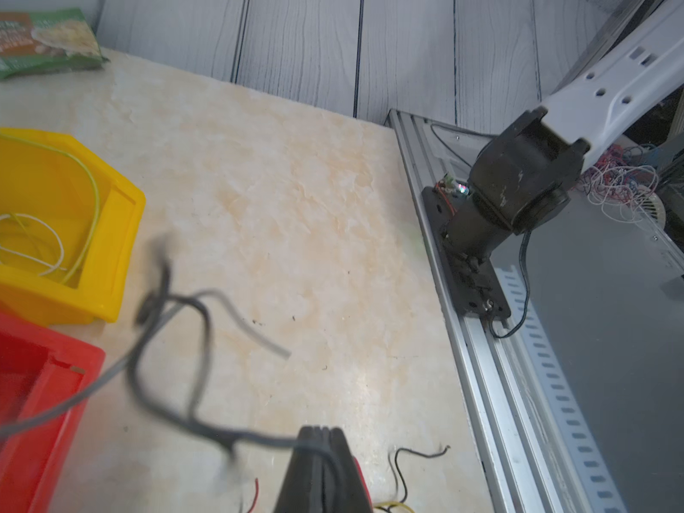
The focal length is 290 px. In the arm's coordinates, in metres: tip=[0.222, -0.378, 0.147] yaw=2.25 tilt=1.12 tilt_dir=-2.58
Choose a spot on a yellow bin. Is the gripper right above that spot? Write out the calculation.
Yellow bin: pixel (128, 209)
Spot straight below the gripper: (264, 467)
Gap right in the picture ~ -0.132 m
Gap up in the picture ~ 0.159 m
Picture right, in the arm's axes = (cos(yaw), sin(yaw)) = (cos(2.25), sin(2.25)) = (-0.628, 0.778)
Picture up, in the arm's axes = (-sin(yaw), cos(yaw)) = (-0.778, -0.628)
Move = gap right * picture right + gap up * picture up = -0.132 * (-0.628, 0.778) + 0.159 * (-0.778, -0.628) = (-0.041, -0.203) m
Target = tip + move = (0.222, -0.378) + (-0.041, -0.203) = (0.181, -0.581) m
Length of the move = sqrt((-0.041)**2 + (-0.203)**2) = 0.207 m
Lined up (within 0.02 m)? 0.207 >= 0.02, so no
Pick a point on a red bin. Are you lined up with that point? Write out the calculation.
Red bin: pixel (25, 467)
Spot straight below the gripper: (264, 467)
Gap right in the picture ~ -0.123 m
Gap up in the picture ~ -0.005 m
Picture right, in the arm's axes = (cos(yaw), sin(yaw)) = (cos(2.25), sin(2.25)) = (-0.628, 0.778)
Picture up, in the arm's axes = (-sin(yaw), cos(yaw)) = (-0.778, -0.628)
Move = gap right * picture right + gap up * picture up = -0.123 * (-0.628, 0.778) + (-0.005) * (-0.778, -0.628) = (0.081, -0.093) m
Target = tip + move = (0.222, -0.378) + (0.081, -0.093) = (0.303, -0.471) m
Length of the move = sqrt(0.081**2 + (-0.093)**2) = 0.123 m
Lined up (within 0.02 m)? 0.123 >= 0.02, so no
